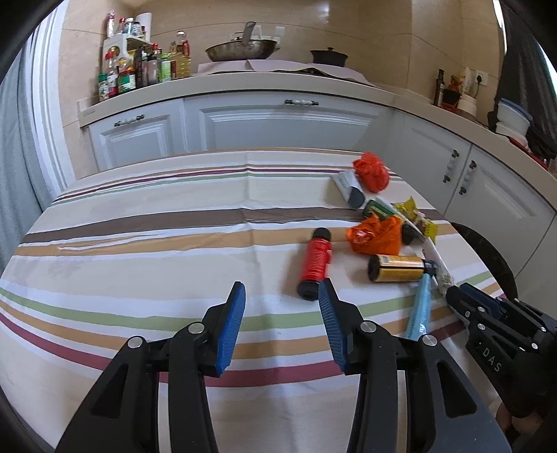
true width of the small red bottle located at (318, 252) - 0.019 m.
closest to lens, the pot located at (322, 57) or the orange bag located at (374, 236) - The orange bag.
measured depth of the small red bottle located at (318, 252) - 0.174 m.
